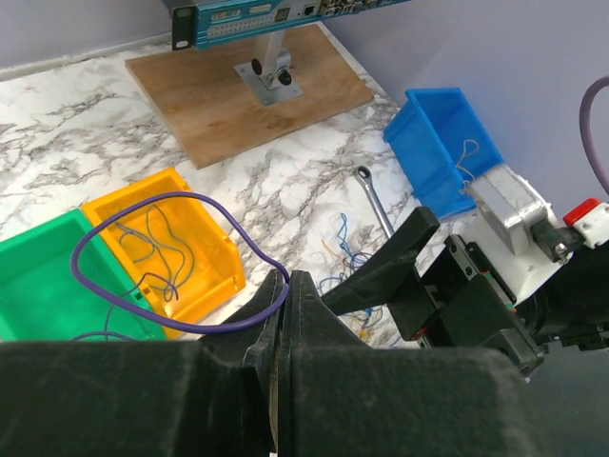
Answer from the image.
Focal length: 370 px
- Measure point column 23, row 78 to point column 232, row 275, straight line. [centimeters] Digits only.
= 42.2
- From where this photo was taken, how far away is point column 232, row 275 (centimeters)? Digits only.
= 49.3
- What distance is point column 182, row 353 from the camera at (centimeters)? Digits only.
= 3.6
